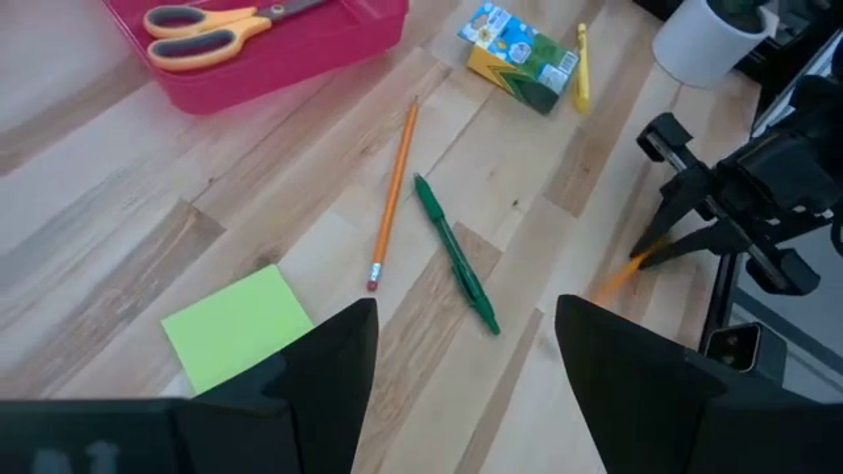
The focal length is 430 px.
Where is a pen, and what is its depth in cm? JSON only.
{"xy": [466, 278], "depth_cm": 33.1}
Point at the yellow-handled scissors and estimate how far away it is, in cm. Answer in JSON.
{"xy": [200, 34], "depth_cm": 35.4}
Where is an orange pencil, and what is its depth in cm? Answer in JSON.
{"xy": [378, 257], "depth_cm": 32.3}
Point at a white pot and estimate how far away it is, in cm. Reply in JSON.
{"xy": [701, 45], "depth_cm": 48.2}
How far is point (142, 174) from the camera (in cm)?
30.9
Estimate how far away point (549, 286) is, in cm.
35.5
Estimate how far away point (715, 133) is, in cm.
49.7
